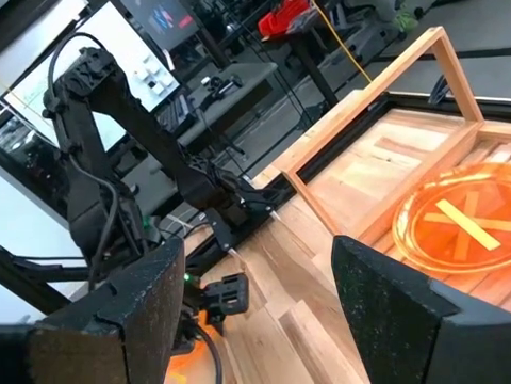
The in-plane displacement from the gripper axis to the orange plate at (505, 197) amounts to 294 millimeters to the right and 82 millimeters down.
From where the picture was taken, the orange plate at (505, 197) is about 375 millimeters away.
